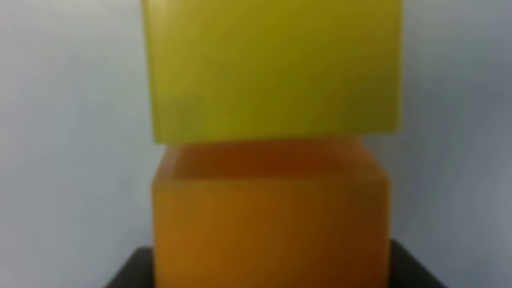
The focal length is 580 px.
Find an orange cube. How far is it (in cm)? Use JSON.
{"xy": [271, 254], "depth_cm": 9.9}
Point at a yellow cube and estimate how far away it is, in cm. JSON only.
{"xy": [271, 13], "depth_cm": 8.6}
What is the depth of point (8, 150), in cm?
12.9
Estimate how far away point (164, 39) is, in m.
0.09
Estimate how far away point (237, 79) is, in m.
0.09
